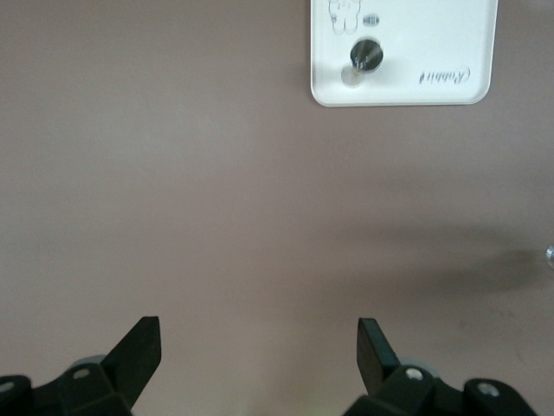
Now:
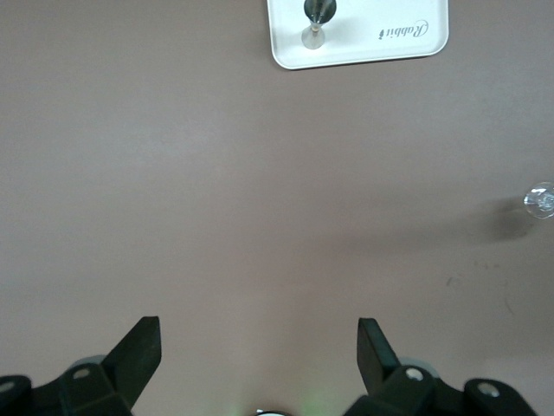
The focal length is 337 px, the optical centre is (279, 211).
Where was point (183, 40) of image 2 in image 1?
[223, 67]
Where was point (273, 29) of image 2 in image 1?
[313, 63]
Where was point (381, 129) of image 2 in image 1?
[411, 172]
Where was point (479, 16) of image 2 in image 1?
[522, 68]
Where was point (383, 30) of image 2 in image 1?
[423, 74]
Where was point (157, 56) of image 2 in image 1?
[195, 81]
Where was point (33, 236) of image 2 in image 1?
[61, 244]
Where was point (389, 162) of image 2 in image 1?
[416, 205]
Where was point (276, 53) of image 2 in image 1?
[314, 88]
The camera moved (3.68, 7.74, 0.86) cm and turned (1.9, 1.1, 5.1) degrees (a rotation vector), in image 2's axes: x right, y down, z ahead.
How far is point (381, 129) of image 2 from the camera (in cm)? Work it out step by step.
Same point in image 1: (411, 172)
Lens distortion: small
Corrected for the turn = (411, 172) rotated by (-1.9, -1.1, -5.1) degrees = (400, 172)
Parallax in y = 172 − 129 = 43 px
Pixels from centre = 172 − 211 = -39 px
Depth = (focal length × move down − pixels from centre × move ahead) ÷ parallax = (337 × 7.74 − (-39) × 0.86) ÷ 43 = (2608.38 − (-33.54)) ÷ 43 = 2641.92 ÷ 43 = 61.4 cm
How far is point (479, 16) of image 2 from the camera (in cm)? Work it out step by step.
Same point in image 1: (522, 68)
Lens distortion: small
Corrected for the turn = (522, 68) rotated by (-1.9, -1.1, -5.1) degrees = (496, 63)
Parallax in y = 63 − 16 = 47 px
Pixels from centre = 63 − 211 = -148 px
Depth = (focal length × move down − pixels from centre × move ahead) ÷ parallax = (337 × 7.74 − (-148) × 0.86) ÷ 47 = (2608.38 − (-127.28)) ÷ 47 = 2735.66 ÷ 47 = 58.2 cm
